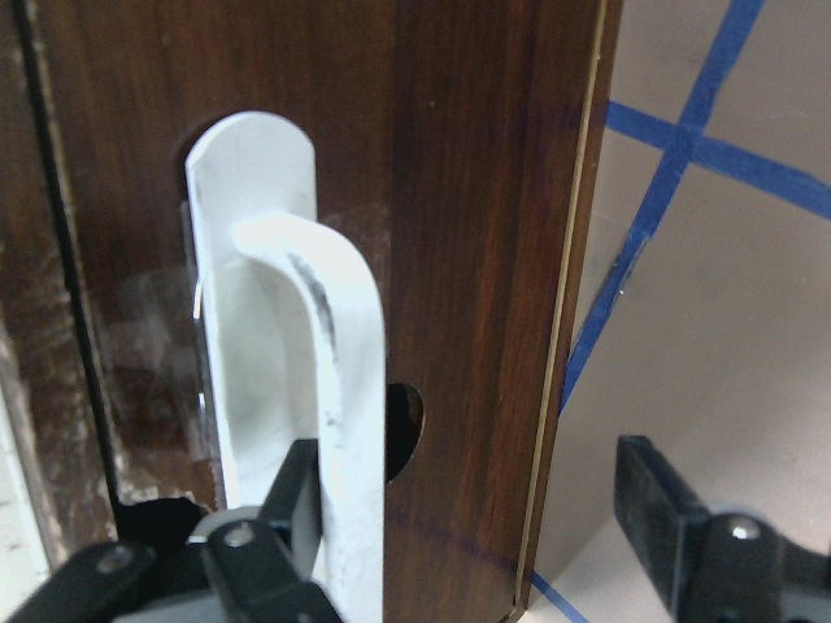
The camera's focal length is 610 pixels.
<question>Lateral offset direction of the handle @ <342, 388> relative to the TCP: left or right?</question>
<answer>Left</answer>
